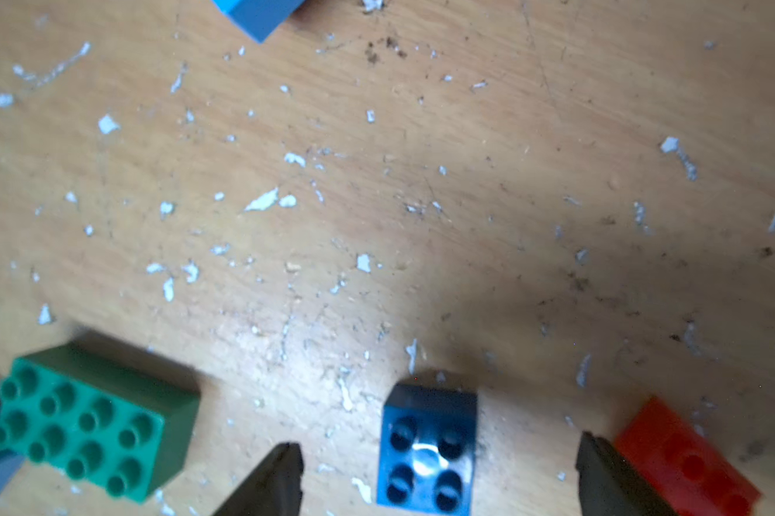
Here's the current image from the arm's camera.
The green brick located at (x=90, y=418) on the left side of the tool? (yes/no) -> Yes
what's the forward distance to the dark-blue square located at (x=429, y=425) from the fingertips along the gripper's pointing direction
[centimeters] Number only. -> 2.6
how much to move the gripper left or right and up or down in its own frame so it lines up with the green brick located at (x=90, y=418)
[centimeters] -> left 12.2, down 2.8
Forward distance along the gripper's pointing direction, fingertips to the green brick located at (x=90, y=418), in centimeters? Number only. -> 3.5
